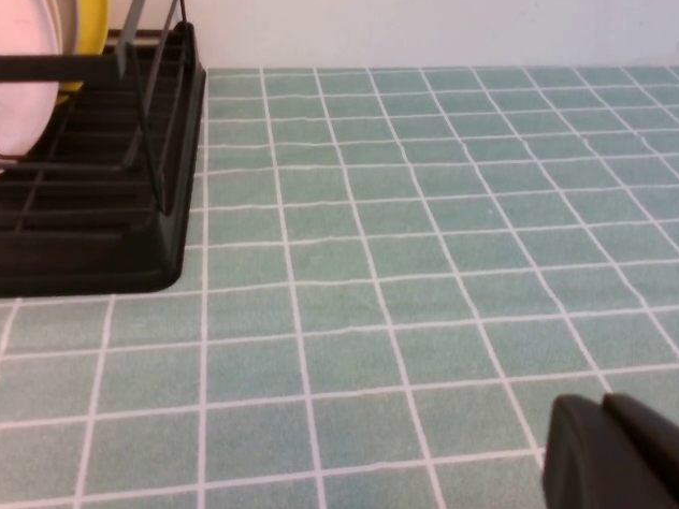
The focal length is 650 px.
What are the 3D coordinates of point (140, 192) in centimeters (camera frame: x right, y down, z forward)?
(-10.8, -3.3, 35.1)

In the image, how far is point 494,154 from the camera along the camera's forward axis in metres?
0.461

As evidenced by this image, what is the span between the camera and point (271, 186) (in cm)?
41.0

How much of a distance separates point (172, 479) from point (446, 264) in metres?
0.187

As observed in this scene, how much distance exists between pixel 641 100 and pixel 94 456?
1.608 feet

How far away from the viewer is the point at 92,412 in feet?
0.901

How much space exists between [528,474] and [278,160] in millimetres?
254

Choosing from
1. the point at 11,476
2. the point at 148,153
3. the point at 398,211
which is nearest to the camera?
the point at 11,476

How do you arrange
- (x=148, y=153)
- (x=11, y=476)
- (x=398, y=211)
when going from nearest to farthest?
(x=11, y=476) → (x=148, y=153) → (x=398, y=211)

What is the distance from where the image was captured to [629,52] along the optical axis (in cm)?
58.1

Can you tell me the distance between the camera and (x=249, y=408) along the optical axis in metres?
0.282

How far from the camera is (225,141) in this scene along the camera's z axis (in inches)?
17.60

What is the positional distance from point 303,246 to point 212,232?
5.3 centimetres

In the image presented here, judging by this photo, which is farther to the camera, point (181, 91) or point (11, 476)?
point (181, 91)

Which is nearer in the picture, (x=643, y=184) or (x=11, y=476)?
(x=11, y=476)

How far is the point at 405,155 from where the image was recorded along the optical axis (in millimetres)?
450

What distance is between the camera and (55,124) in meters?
0.403

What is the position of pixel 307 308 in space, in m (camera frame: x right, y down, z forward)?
(-0.016, 0.028, 0.330)

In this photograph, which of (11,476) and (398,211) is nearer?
(11,476)

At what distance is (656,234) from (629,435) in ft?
1.129

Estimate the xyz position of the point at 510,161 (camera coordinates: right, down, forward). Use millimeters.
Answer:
(119, -64, 454)

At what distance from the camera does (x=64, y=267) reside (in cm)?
31.8
